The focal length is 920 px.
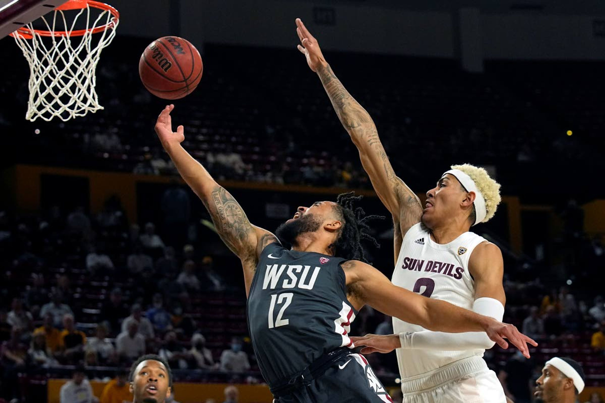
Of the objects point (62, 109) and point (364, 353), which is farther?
point (62, 109)

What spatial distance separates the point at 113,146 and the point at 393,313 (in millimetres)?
14155

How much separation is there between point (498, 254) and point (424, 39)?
2086 centimetres

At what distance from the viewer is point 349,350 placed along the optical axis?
12.2 feet

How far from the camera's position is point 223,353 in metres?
11.4

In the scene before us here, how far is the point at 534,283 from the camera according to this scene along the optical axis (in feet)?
55.5

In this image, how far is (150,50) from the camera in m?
5.17

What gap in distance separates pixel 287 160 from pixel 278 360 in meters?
15.2

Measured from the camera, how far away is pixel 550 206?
20984mm

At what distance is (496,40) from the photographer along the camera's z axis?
82.2ft

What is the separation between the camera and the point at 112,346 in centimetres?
1076

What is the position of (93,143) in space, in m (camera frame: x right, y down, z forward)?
(-3.88, -1.08, 17.03)

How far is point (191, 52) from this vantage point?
208 inches

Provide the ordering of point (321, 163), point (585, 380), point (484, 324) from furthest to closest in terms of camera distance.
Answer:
point (321, 163)
point (585, 380)
point (484, 324)

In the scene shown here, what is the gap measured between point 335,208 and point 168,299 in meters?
9.02

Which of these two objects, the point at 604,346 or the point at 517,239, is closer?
the point at 604,346

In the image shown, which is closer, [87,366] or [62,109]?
[62,109]

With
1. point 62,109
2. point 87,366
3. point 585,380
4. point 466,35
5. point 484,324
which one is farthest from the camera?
point 466,35

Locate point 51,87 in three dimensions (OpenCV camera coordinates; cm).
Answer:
(-165, -75, 605)

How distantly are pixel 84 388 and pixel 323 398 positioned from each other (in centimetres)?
627

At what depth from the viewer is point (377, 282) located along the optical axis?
377cm

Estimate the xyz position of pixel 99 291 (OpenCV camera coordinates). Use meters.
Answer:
(-2.92, 1.30, 13.20)

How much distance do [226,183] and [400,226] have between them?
12.3m
